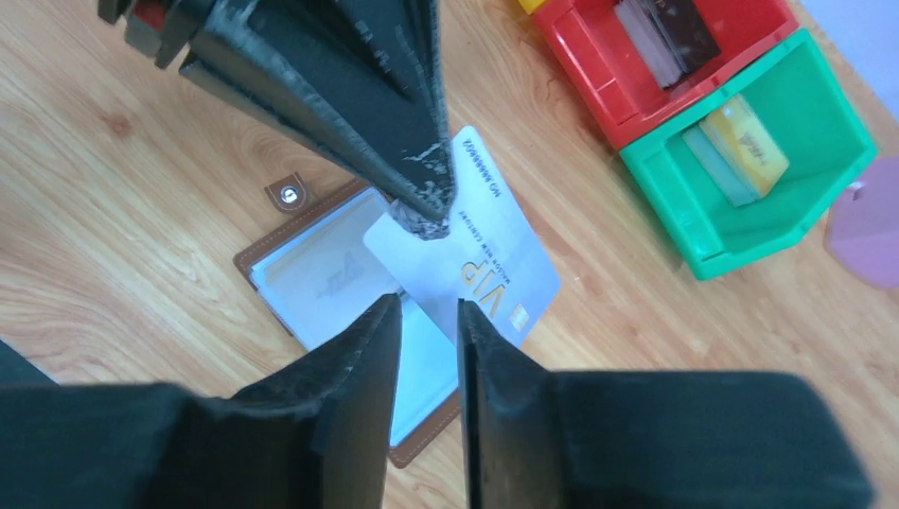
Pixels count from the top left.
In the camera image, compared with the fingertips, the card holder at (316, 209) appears higher.
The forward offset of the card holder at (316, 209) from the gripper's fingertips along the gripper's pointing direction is 120 millimetres.
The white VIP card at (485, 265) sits 163 millimetres from the camera.
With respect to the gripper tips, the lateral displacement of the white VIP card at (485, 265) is 20 millimetres right.
